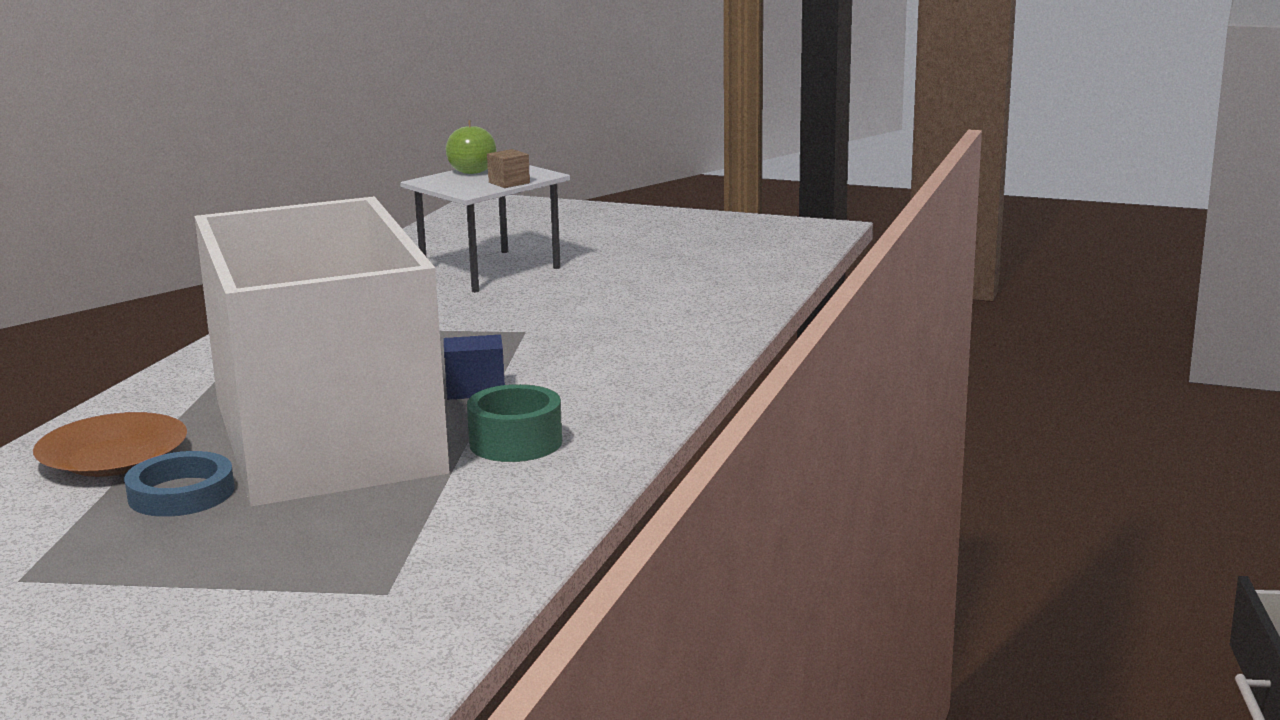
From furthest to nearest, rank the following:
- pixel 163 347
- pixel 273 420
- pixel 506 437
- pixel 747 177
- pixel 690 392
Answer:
pixel 163 347 > pixel 747 177 > pixel 690 392 > pixel 506 437 > pixel 273 420

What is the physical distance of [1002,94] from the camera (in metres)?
4.542

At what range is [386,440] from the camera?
1584mm

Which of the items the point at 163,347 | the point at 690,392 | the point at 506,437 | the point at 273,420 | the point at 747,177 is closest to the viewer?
the point at 273,420

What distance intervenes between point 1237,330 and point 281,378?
311.8cm

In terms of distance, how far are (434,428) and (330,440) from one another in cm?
10.5

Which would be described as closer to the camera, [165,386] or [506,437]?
[506,437]

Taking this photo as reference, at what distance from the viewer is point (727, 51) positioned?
156.51 inches

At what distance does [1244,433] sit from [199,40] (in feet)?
10.572

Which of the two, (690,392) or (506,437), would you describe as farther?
(690,392)

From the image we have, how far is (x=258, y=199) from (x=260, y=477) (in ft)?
12.294

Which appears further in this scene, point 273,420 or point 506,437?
point 506,437

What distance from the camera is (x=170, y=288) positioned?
5.029m

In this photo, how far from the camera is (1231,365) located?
405.9 centimetres

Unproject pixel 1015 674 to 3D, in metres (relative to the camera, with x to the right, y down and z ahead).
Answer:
(0.669, 0.561, 2.822)

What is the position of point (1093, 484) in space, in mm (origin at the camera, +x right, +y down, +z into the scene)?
(1018, 279, 3552)

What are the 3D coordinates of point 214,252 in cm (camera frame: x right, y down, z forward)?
(-43.2, -10.9, 160.9)

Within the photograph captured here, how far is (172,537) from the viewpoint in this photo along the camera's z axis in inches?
58.93

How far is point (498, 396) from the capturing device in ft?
5.601

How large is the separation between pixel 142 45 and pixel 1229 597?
3.441 meters

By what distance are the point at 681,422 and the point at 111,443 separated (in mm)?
615

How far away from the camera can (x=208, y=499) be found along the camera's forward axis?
61.04 inches

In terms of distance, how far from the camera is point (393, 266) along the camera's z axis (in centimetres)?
169.2
